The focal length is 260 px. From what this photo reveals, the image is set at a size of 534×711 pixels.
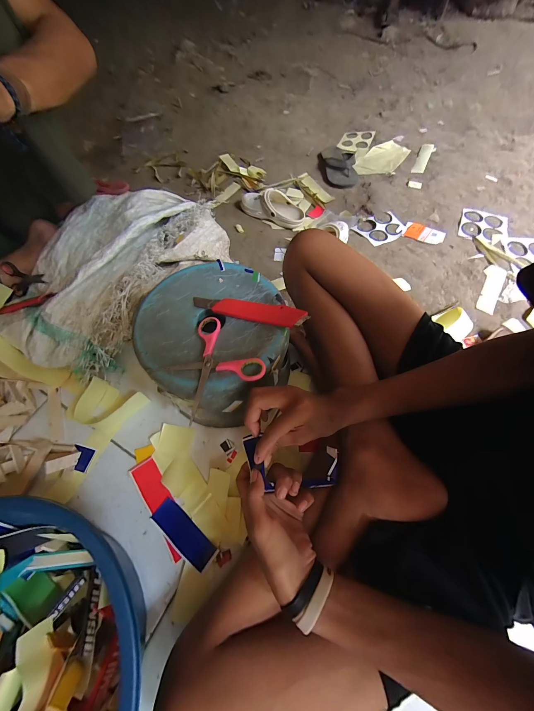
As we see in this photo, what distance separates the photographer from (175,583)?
386 mm

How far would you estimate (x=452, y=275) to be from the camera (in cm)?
74.0

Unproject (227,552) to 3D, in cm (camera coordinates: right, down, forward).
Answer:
(-5.9, 29.8, 39.8)

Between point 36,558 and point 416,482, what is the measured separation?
20.13 inches

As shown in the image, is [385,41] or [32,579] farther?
[385,41]

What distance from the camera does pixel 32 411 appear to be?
49.4 cm

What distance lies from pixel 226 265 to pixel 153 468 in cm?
36.3

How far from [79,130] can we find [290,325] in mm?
1621

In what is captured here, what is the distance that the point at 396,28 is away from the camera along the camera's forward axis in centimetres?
152.0

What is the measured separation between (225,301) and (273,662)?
1.369ft

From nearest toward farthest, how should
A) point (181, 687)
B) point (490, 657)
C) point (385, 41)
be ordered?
point (490, 657) < point (181, 687) < point (385, 41)

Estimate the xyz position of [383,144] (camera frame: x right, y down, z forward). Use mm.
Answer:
(471, -857, 1067)

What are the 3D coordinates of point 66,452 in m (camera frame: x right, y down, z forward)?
(-0.338, 0.164, 0.444)

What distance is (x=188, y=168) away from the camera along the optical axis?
3.590 feet

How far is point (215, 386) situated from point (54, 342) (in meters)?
0.36

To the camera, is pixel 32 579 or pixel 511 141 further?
pixel 511 141

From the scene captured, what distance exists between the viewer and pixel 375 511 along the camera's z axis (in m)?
0.33

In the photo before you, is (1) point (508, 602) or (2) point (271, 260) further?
(2) point (271, 260)

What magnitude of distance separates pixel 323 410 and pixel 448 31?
2.33 m

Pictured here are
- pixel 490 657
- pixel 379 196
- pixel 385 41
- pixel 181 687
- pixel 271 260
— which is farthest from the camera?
pixel 385 41

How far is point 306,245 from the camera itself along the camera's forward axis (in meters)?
0.46

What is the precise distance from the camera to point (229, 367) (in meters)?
0.34

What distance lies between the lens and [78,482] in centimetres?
44.0
